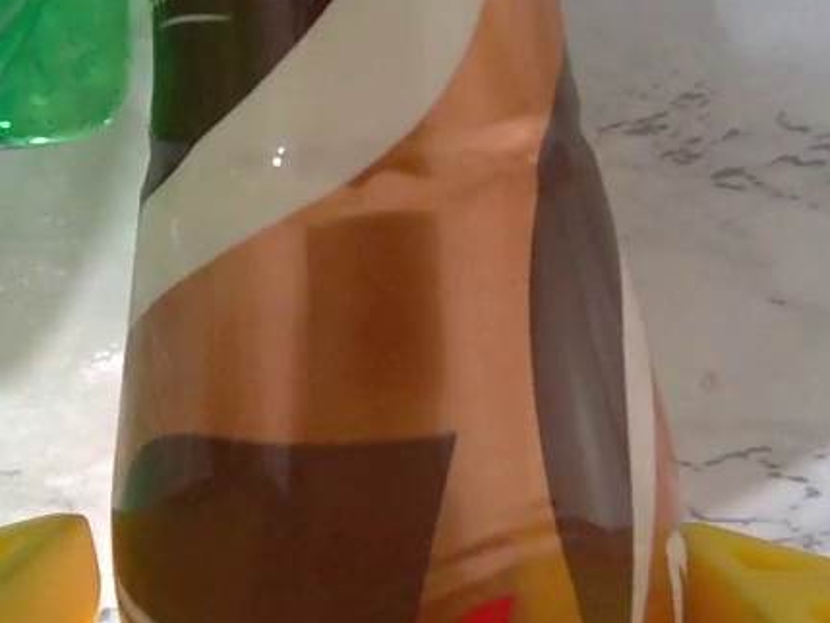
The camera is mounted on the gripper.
<question>fingertips—the brown-label bottle @ (x=397, y=502) distance? Round it. Tell me briefly.</question>
<answer>Looks like 4cm.</answer>
